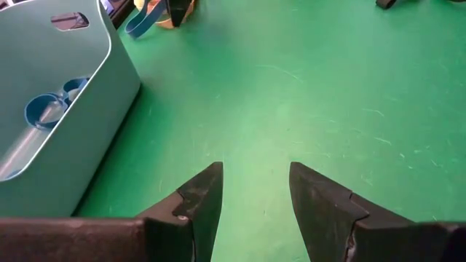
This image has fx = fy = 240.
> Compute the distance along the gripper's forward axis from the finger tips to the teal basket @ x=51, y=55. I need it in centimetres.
26.1 centimetres
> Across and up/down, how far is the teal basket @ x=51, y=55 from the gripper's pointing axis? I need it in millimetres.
Left by 279 millimetres, up by 46 millimetres
